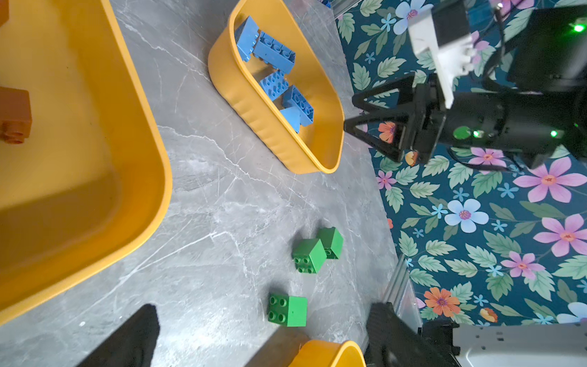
the spot at (443,285) observed depth = 751 millimetres.
range to the spot at (44,253) = 142 millimetres.
which farther the spot at (196,204) or the spot at (544,359) = The spot at (544,359).
estimated depth of the spot at (441,18) = 233 millimetres.
Euclidean the spot at (544,359)–the spot at (44,253) = 570 millimetres.
Distance (the spot at (87,264), the spot at (441,18)) = 332 millimetres.
